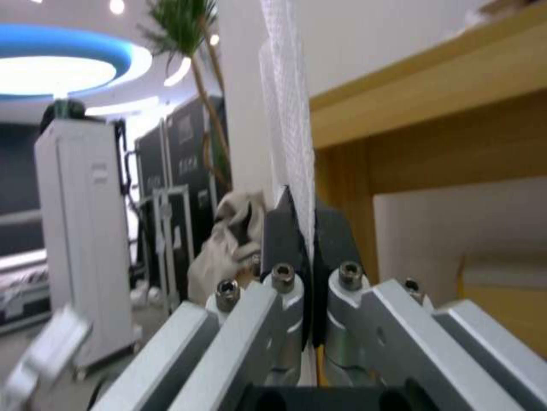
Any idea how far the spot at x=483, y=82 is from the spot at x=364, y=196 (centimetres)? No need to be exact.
Around 48 cm.
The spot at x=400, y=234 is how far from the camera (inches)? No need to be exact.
Around 40 in.
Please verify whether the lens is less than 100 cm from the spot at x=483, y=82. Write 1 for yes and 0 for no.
1
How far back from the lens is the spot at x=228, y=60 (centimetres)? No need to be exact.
Around 154 cm.
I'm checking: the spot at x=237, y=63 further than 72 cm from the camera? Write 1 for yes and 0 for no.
1
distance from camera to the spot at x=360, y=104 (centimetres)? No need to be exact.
Around 65 cm.
